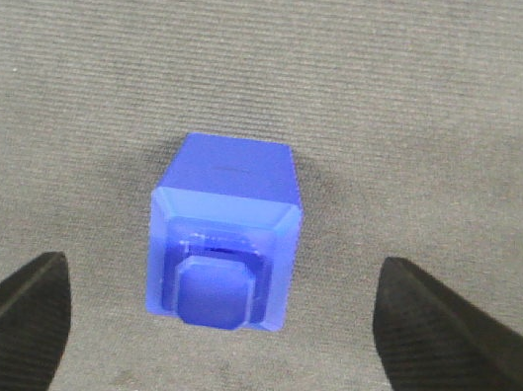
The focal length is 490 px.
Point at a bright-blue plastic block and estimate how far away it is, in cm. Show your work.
Pixel: (224, 222)
Endpoints: (150, 223), (297, 241)
Span in pixels = √((297 − 150)² + (241 − 223)²) = 148 px
True span ≈ 4.5 cm
Distance = focal length × true span / span in pixels = 490 × 4.5 / 148 = 14.9 cm
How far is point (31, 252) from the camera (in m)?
0.243
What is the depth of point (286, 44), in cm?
20.1
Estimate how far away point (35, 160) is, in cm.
22.8
